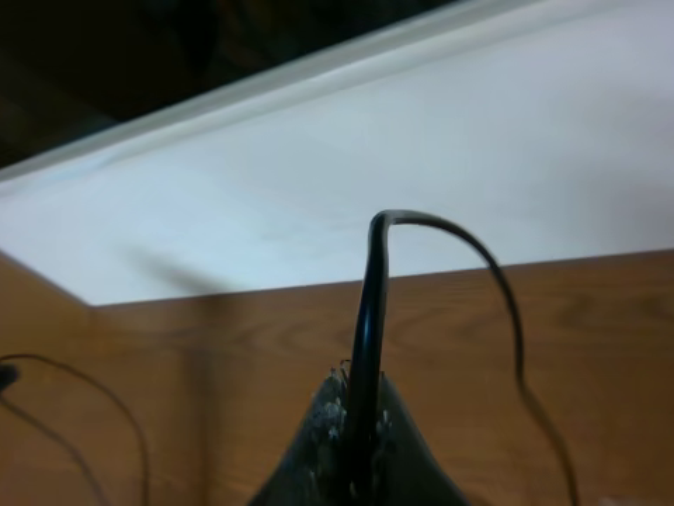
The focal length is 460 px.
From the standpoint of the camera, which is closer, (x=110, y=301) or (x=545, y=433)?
(x=545, y=433)

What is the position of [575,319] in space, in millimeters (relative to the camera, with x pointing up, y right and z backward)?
(-87, 311, -586)

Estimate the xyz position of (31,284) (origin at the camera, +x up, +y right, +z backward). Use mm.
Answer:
(-70, -676, -1017)

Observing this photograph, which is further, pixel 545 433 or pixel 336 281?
pixel 336 281

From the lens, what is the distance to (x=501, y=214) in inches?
23.20

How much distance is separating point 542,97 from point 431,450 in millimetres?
431

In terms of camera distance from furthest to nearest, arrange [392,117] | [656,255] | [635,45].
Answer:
[656,255] > [392,117] > [635,45]

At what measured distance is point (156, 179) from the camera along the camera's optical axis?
66.8 centimetres

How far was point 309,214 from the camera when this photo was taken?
2.186ft

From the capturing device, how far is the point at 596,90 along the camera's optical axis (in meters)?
0.430

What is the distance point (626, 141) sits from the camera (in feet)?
1.532

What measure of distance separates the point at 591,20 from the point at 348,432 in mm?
443

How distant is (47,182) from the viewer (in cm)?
73.5

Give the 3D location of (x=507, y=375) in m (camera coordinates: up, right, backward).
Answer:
(-0.159, 0.221, -0.585)

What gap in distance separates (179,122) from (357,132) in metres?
0.229

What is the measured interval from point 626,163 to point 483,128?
0.537 feet

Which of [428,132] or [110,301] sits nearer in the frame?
[428,132]

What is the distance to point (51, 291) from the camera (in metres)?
1.050

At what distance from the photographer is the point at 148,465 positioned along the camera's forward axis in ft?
2.496

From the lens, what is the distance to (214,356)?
0.842 metres

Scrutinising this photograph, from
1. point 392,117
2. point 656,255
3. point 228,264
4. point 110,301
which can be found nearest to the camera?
point 392,117

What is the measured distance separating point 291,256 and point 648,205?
1.673 feet

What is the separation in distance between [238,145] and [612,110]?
0.423 metres
